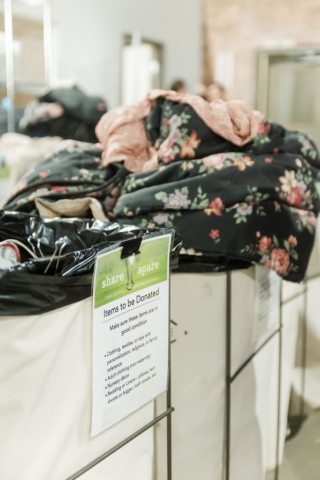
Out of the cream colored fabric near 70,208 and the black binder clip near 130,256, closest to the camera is the black binder clip.
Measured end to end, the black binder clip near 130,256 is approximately 72 millimetres.
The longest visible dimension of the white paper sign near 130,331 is 262 millimetres.
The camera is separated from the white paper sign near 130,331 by 1149 millimetres.
